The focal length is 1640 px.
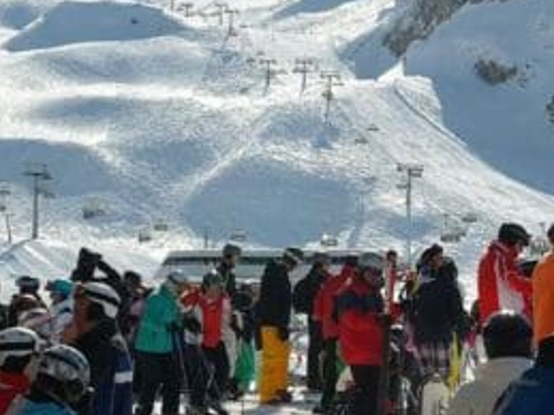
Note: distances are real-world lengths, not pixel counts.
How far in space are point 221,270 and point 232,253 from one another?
46 cm

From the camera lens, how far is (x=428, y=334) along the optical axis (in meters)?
13.1

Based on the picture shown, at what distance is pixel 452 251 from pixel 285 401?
55.3m

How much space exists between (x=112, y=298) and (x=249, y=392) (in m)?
14.2

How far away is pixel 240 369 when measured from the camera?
20266 millimetres

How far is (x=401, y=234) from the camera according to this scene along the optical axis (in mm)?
78630

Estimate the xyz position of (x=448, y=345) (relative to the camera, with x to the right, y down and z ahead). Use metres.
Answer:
(1.37, 1.11, 13.10)

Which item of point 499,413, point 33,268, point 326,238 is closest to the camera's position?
point 499,413

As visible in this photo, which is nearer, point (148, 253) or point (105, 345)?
point (105, 345)

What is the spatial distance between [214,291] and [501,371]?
11.3 m

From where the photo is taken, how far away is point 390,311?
13.6m

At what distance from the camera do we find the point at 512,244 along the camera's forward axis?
12.1 metres

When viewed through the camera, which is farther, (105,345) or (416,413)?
(416,413)

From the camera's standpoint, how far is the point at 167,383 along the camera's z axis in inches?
635

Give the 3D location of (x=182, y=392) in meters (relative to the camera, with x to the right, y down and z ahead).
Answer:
(-1.06, 2.07, 18.35)

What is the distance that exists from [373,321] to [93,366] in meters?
6.16

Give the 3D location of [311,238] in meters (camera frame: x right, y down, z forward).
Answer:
(1.66, 1.50, 79.35)

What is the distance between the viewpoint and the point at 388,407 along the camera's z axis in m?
14.4

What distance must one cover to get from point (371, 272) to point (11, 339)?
6701 millimetres

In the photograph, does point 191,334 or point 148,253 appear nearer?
point 191,334

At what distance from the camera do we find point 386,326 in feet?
43.9

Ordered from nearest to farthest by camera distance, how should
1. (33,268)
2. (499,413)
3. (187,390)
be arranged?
(499,413)
(187,390)
(33,268)

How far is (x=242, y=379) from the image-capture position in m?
20.4
